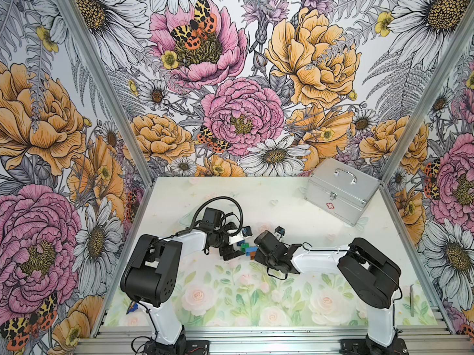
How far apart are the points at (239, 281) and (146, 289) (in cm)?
45.9
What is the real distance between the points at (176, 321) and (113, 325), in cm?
32.2
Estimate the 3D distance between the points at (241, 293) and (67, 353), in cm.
54.2
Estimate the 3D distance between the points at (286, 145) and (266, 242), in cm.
54.9
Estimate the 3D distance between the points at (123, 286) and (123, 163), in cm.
70.4
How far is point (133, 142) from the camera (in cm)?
107.5
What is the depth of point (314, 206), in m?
1.140
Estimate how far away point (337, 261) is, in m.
0.548
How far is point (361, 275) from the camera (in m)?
0.505
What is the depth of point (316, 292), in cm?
88.3
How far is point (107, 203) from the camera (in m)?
0.928
